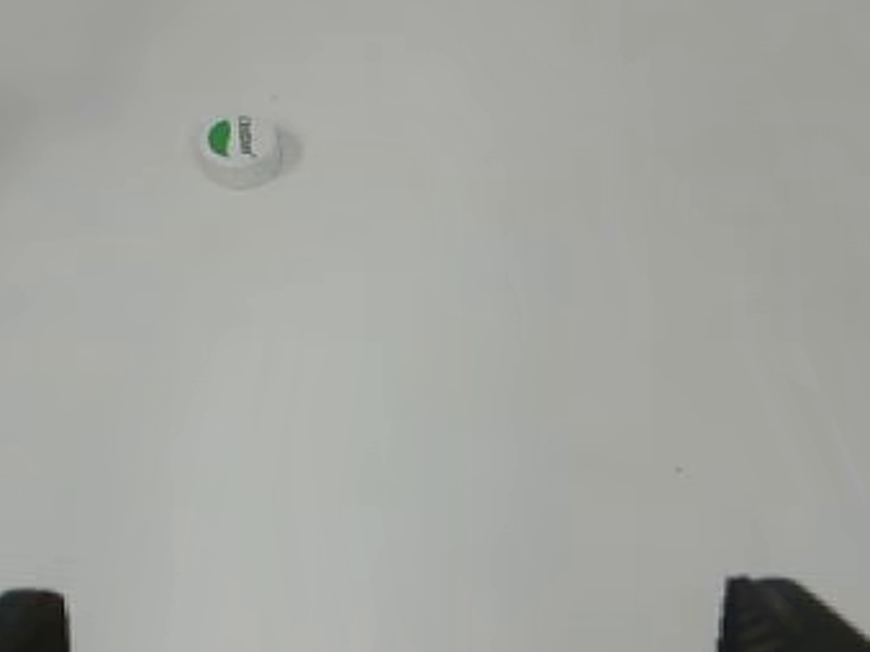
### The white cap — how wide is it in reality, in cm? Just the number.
3.1

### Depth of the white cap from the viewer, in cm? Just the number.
48.6

